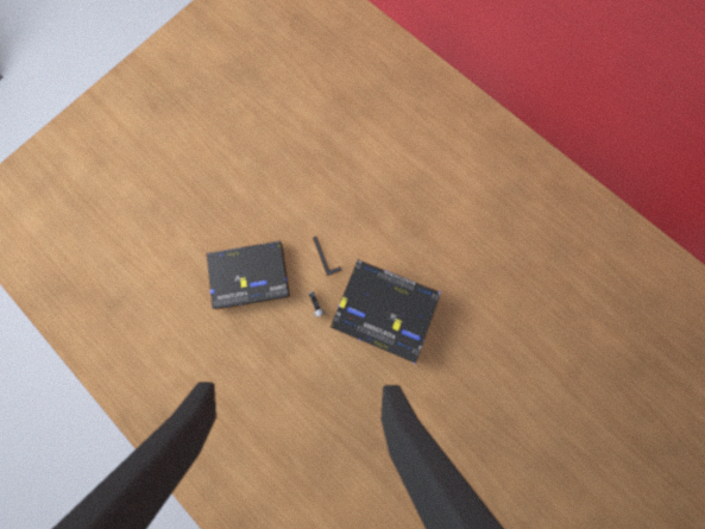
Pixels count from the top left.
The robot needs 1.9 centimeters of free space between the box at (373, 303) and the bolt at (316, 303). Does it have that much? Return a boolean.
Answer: False
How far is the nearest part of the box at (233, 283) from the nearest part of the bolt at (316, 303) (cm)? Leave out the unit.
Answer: 2.1
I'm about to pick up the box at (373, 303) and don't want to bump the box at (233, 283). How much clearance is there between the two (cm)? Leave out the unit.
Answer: 5.5
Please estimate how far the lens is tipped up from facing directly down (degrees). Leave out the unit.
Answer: 9
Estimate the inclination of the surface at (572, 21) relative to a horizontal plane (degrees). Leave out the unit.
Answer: 90
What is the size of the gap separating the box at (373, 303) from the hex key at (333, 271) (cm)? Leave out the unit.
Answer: 1.1
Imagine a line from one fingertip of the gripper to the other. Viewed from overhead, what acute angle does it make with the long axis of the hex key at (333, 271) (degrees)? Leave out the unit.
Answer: 69
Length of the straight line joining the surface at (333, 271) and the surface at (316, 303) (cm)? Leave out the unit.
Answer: 4.1
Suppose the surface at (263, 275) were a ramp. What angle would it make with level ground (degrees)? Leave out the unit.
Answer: 0
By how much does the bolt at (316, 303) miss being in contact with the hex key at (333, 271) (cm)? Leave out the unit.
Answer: 2.2
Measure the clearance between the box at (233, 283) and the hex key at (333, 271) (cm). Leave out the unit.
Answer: 3.6
